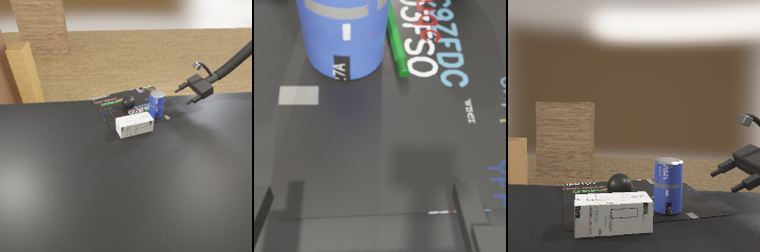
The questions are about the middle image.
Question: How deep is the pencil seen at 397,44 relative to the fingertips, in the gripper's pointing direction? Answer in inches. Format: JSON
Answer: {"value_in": 6.2}

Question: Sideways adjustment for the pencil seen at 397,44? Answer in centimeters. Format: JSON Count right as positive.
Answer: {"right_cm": 2.4}

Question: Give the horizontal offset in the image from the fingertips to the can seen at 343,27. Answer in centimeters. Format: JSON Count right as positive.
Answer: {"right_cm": -1.5}

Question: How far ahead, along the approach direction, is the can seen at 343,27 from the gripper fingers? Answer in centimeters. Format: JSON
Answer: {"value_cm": 10.1}

